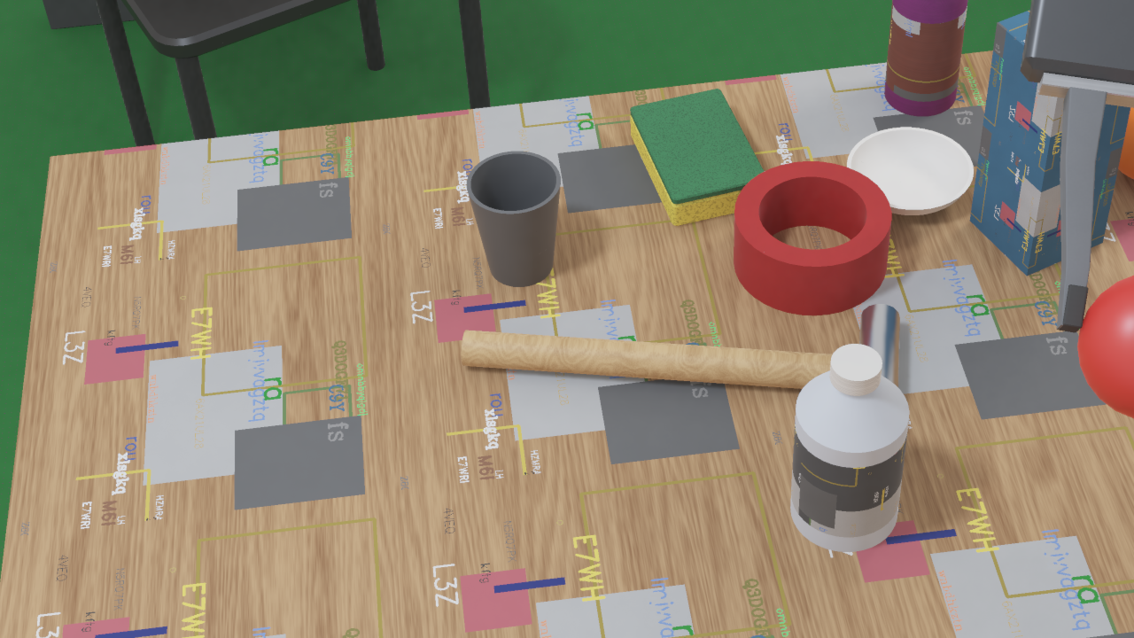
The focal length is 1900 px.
So how far away from us is the cup at column 519, row 232 in this picture?

1.32 meters.

Is the bottle at column 849, row 453 farther from the camera than the spot at column 767, row 72? Yes or no?

No.

Is it the spot at column 853, row 384 or the spot at column 135, row 10 that's farther from the camera?

The spot at column 135, row 10.

Which one is deeper in the image, the bowl at column 913, row 168 or the spot at column 100, row 107?

The spot at column 100, row 107.

The bottle at column 849, row 453 is how far from the cup at column 519, row 232?

0.31 meters.

Is the spot at column 227, row 139 set back farther from the camera than the spot at column 1017, row 20? Yes or no?

Yes.

The hammer at column 678, row 356 — depth?

1.28 meters.

Depth of the spot at column 806, row 486 from the viewer?

1.17 meters.

